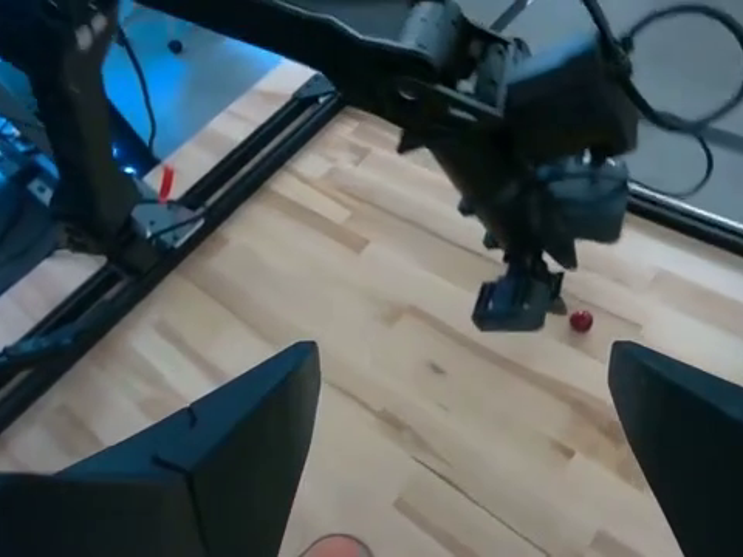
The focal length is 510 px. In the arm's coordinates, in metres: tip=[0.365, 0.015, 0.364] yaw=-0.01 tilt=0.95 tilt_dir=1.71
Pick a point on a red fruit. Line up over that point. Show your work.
Red fruit: at (582, 319)
Spot straight below the gripper: (533, 538)
Offset right in the image ≈ 0.069 m
Offset up in the image ≈ 0.195 m
Image right, in the arm's axes = (cos(yaw), sin(yaw)) = (cos(-0.01), sin(-0.01)) = (1.000, -0.010)
Image up, in the arm's axes = (-sin(yaw), cos(yaw)) = (0.010, 1.000)
Move = offset right · image right + offset up · image up = 0.069 · (1.000, -0.010) + 0.195 · (0.010, 1.000) = (0.071, 0.194) m
New position = tip + move = (0.365, 0.015) + (0.071, 0.194) = (0.436, 0.209) m
Length of the move = √(0.071² + 0.194²) = 0.207 m
Lined up before the move (within 0.02 m)? 0.207 ≥ 0.02, so no
